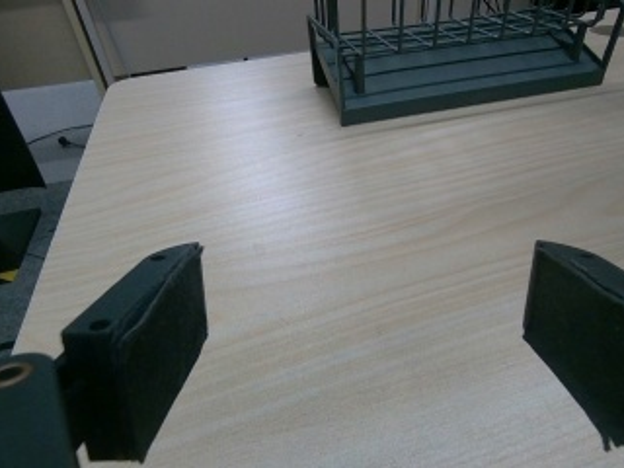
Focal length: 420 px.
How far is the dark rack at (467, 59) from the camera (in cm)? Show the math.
True size ≈ 23.9 cm
Edge pixels: (320, 63), (609, 63)
Size in the image = 609 − 320 = 289 px
Depth = focal length × true size / size in the image = 420 × 23.9 / 289 = 34.7 cm
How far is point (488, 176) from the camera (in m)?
0.258
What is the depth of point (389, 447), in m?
0.136
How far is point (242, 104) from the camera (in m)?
0.371
